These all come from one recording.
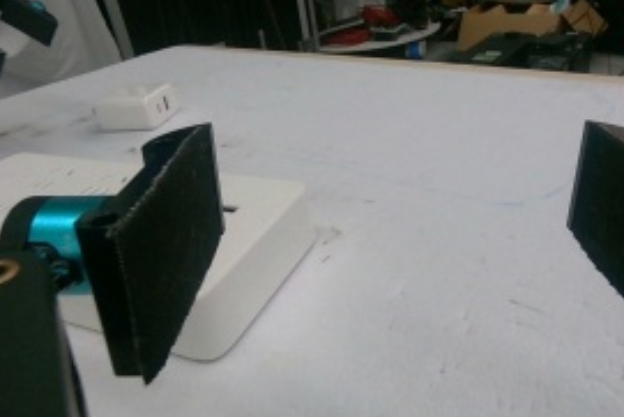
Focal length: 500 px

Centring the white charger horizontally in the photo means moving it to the right.
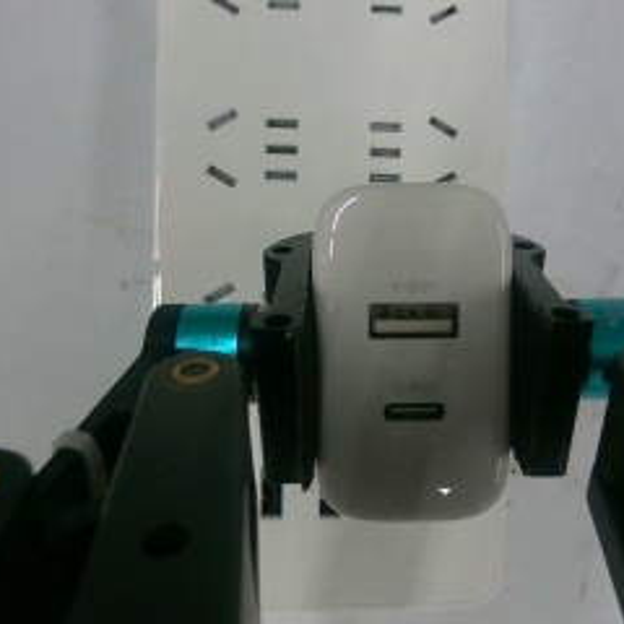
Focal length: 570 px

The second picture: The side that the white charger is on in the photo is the right.
